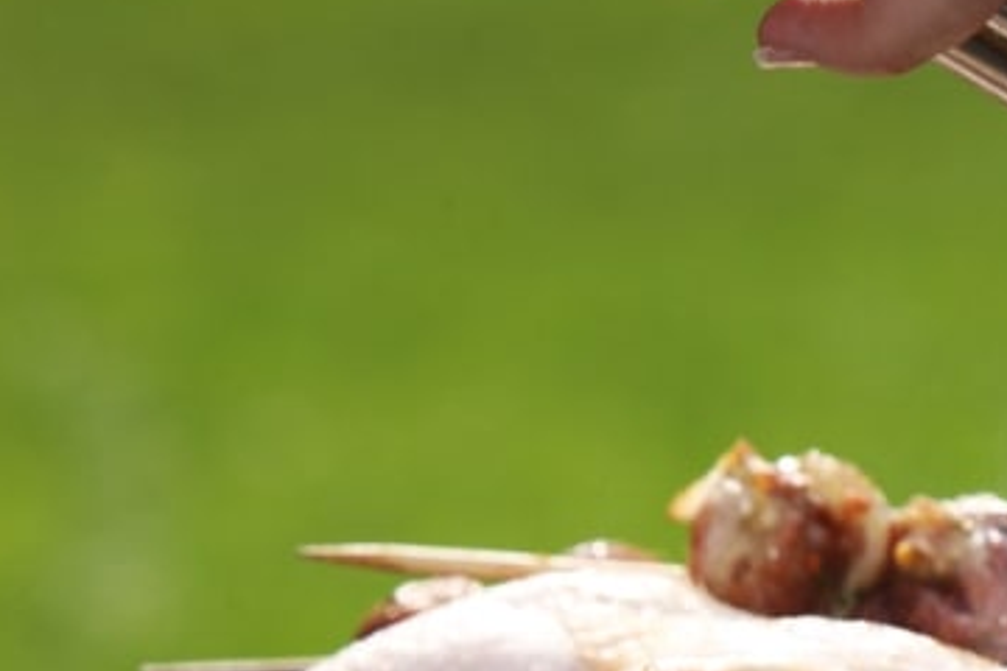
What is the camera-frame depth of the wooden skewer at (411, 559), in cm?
218.8
